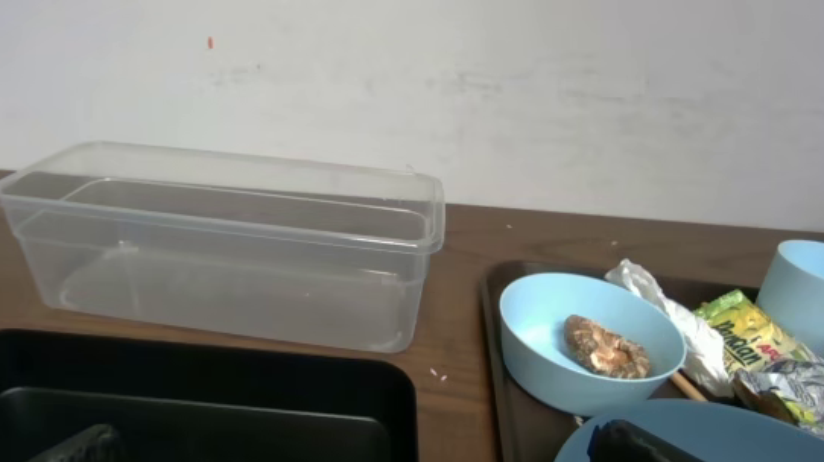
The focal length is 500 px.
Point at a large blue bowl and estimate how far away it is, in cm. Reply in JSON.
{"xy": [545, 297], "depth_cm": 38.8}
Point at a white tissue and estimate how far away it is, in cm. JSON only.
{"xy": [628, 275], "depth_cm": 37.1}
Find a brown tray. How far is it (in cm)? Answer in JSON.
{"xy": [534, 426], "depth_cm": 30.9}
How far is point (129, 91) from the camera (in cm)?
56.7
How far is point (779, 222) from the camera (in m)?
0.61
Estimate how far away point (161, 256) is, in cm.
33.6
